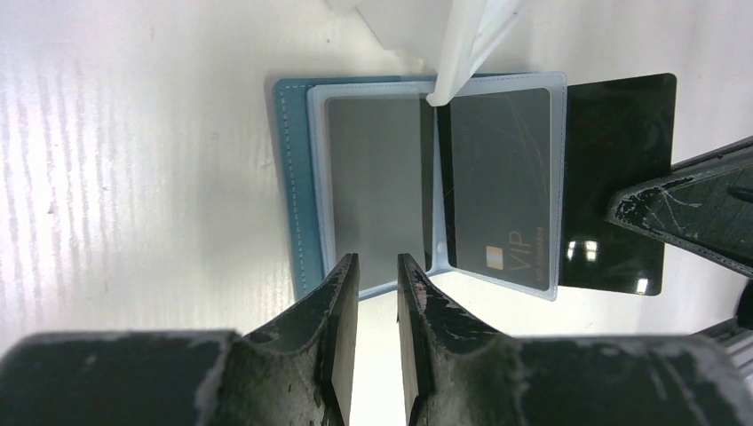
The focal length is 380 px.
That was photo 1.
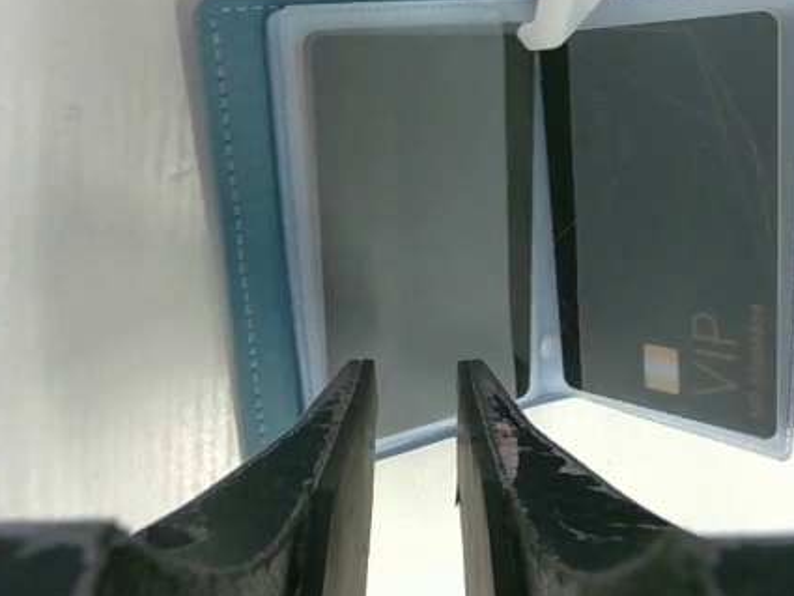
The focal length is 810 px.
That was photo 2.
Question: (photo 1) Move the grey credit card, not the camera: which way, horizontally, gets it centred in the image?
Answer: left

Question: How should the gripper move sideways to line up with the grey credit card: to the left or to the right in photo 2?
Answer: right

